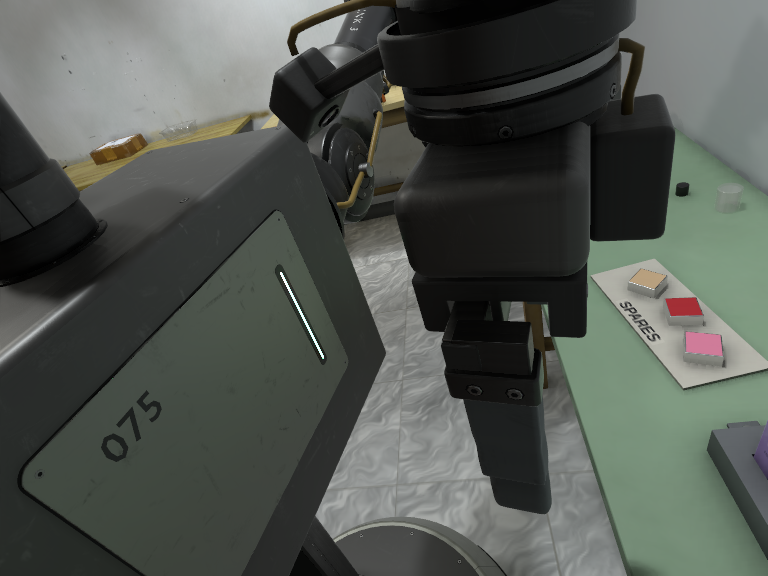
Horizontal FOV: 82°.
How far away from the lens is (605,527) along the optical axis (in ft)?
3.532

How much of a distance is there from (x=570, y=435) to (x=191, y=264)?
1.291 meters

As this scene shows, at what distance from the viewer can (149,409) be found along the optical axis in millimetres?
230

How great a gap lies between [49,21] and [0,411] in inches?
111.47

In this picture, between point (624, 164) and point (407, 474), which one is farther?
point (407, 474)

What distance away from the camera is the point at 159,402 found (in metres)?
0.235

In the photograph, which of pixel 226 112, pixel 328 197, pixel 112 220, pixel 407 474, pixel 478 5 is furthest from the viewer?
pixel 226 112

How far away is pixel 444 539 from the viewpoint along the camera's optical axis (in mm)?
911

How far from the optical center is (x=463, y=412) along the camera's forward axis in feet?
4.732

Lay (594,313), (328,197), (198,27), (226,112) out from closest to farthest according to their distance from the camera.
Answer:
(328,197) → (594,313) → (198,27) → (226,112)

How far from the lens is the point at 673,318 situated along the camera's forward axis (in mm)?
491

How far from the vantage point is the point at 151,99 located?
2368 millimetres

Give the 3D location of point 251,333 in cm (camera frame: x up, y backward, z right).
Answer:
(-3.1, -29.9, -8.9)

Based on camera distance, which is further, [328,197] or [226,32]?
[226,32]

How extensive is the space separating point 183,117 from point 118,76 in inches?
13.87

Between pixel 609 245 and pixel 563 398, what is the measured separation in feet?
2.872

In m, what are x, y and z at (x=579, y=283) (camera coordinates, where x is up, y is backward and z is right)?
(0.001, -0.111, 0.049)

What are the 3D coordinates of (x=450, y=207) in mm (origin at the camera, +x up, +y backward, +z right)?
(20, -109, 16)

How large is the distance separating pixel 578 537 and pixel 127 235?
1.207m

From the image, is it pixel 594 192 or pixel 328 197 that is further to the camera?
pixel 328 197

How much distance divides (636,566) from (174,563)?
32.5cm

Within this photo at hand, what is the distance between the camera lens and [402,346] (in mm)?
1759

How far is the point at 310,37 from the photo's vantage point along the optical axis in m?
2.132
